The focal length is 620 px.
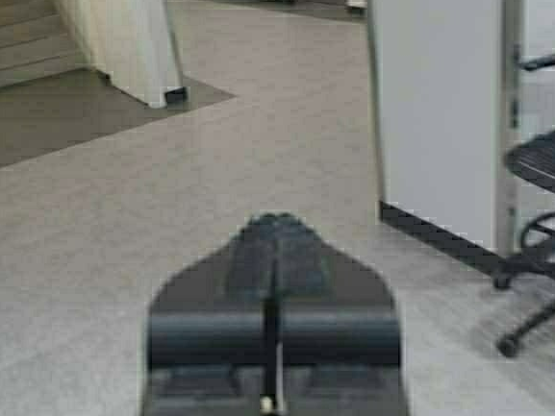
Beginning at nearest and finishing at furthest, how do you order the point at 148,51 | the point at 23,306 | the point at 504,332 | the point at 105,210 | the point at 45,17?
the point at 504,332 → the point at 23,306 → the point at 105,210 → the point at 148,51 → the point at 45,17

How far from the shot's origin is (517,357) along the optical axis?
1626 millimetres

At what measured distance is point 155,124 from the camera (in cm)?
371.3

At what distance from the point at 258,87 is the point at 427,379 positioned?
113.07 inches

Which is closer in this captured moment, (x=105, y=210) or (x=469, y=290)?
(x=469, y=290)

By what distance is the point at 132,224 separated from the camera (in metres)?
2.625

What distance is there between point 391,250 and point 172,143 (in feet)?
5.405

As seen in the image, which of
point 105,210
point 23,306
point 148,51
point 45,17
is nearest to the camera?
point 23,306

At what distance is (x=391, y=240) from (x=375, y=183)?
0.472 metres

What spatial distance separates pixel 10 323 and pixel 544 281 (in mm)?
1727

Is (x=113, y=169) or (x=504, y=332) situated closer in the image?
(x=504, y=332)

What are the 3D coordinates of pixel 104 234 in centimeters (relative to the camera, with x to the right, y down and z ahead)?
(-70.4, 10.9, 257.5)

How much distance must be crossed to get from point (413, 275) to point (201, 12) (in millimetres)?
5840

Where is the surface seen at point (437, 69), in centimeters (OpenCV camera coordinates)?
(48.2, -42.0, 186.4)

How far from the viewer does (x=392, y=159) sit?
2.194m

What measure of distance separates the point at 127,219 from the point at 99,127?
1330 millimetres

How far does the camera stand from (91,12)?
4.438m

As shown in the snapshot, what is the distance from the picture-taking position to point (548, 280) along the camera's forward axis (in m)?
1.897

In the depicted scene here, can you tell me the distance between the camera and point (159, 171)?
3.076 meters

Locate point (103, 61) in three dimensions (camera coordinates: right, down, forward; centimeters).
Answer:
(-127.2, -107.9, 459.2)

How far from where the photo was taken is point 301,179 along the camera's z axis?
9.132ft

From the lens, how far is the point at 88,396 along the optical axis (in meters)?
1.745

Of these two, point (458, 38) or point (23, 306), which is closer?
point (458, 38)
